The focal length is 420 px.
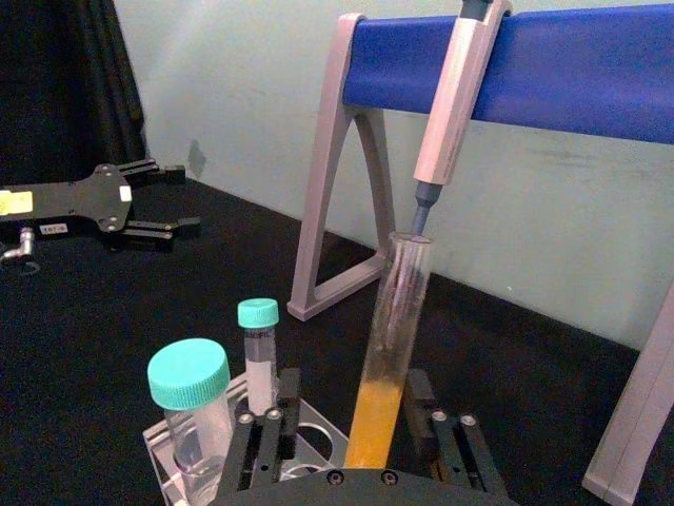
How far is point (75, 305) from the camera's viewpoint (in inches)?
17.41

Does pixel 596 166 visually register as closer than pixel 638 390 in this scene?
No

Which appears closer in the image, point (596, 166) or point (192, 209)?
point (596, 166)

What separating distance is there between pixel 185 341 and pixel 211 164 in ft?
2.120

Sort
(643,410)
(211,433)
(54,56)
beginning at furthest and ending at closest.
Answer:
1. (54,56)
2. (643,410)
3. (211,433)

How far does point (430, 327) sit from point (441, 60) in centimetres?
24.0

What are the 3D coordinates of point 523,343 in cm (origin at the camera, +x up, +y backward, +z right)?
(-8.4, -38.7, 17.8)

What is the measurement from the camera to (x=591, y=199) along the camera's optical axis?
14.38 inches

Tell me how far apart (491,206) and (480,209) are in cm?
1.2

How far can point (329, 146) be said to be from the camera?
367 millimetres

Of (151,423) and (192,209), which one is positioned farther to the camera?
(192,209)

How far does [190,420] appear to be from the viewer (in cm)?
17.9

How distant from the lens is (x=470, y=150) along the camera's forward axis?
427 mm

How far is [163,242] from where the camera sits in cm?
33.7

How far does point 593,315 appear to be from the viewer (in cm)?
39.9

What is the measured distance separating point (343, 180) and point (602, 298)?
0.332 metres

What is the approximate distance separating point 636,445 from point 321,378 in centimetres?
21.5

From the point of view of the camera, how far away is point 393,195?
51.1 centimetres

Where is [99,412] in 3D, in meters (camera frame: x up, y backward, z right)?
(-0.121, -0.311, -0.177)

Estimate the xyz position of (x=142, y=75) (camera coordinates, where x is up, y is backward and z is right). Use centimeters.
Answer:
(36.4, -84.2, -39.2)

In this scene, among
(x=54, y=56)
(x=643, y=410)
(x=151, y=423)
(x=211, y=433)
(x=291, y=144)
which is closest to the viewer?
(x=211, y=433)

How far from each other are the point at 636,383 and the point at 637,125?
143 millimetres

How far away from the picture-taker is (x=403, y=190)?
1.637ft
